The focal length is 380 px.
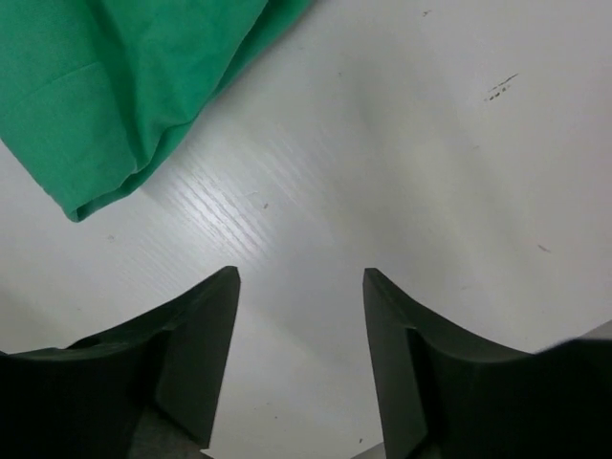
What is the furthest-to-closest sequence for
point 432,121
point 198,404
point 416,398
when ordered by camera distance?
1. point 432,121
2. point 198,404
3. point 416,398

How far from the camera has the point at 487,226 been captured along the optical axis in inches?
9.30

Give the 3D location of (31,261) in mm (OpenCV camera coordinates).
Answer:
(-161, 20, 211)

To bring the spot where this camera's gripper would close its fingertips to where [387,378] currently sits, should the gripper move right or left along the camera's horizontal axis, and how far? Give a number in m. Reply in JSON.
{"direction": "right", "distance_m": 0.026}

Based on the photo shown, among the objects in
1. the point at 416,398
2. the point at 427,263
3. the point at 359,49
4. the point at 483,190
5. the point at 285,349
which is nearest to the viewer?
the point at 416,398

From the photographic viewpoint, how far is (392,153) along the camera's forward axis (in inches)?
8.04

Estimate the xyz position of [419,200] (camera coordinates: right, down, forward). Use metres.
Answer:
(0.062, -0.016, 0.221)

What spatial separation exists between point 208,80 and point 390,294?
11.0 centimetres

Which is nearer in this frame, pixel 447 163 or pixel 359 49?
pixel 359 49

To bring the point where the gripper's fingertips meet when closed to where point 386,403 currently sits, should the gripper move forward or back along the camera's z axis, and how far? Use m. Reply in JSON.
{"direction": "back", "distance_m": 0.048}

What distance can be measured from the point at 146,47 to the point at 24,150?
60 mm

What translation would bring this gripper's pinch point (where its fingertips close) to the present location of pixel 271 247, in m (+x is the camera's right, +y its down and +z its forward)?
(-0.020, -0.007, 0.076)

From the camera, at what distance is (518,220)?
0.778 ft

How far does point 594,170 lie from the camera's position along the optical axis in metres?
0.225

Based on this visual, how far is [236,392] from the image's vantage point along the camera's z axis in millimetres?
288

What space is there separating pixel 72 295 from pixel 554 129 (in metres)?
0.298

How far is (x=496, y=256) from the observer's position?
250 mm

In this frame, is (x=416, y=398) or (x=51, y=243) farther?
(x=51, y=243)

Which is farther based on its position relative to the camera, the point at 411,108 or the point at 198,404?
the point at 411,108

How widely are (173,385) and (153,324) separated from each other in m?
0.015

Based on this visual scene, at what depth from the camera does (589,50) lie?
0.616 feet

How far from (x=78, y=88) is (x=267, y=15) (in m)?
0.078

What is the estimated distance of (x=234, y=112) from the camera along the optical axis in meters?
0.183

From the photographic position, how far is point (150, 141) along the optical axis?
0.503 feet

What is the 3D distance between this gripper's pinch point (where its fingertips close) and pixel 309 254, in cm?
8.2

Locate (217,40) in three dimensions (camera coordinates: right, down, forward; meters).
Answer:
(-0.038, -0.073, 0.147)

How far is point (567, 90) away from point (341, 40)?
12.5 centimetres
